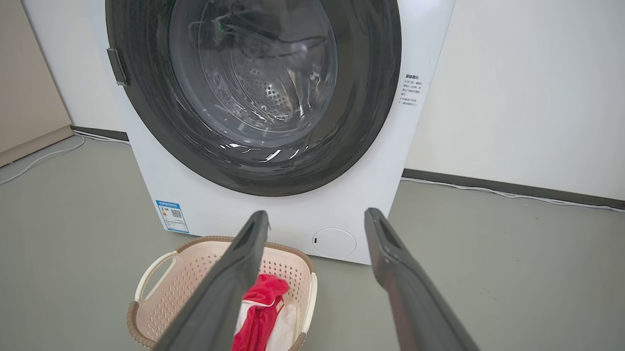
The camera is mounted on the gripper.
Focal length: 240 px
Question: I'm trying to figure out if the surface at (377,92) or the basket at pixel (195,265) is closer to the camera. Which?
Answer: surface at (377,92)

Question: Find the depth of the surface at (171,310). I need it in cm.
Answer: 47.7

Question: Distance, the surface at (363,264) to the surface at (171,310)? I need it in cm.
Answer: 48.1

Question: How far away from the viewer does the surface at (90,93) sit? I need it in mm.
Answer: 1131

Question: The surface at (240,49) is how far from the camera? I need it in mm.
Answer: 436

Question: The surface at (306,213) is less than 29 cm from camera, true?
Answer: No.

